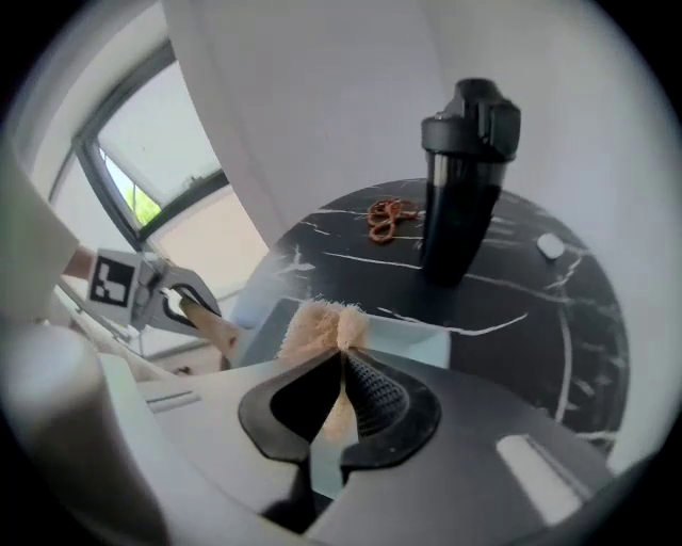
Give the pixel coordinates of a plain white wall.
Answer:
(320, 86)

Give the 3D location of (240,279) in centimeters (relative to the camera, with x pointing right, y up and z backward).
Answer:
(-90.5, -10.0, -129.2)

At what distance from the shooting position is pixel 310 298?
0.238 metres

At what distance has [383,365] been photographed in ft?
0.260

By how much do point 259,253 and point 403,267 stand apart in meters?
1.234

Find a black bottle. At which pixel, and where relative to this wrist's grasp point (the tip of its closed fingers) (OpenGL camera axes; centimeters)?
[464,182], offset (10.8, 12.5, 0.1)

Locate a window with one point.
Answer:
[139,182]

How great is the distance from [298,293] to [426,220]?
8.19 inches

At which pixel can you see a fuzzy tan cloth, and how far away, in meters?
(320, 330), 0.114 meters

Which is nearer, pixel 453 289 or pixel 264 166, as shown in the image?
pixel 453 289

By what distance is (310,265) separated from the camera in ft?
0.951

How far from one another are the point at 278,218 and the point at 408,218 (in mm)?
554

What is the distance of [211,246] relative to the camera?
1.028 meters

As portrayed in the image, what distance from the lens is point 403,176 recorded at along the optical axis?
0.730 m

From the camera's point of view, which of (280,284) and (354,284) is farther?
(280,284)

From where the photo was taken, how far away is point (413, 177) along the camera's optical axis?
74.7cm

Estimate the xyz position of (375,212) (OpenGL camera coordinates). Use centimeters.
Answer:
(7.7, 12.8, -35.4)

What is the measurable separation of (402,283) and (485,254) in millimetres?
157

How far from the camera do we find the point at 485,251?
21.6 cm

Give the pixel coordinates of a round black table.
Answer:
(512, 308)

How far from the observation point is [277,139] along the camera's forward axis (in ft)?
1.549

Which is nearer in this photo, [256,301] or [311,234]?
[256,301]
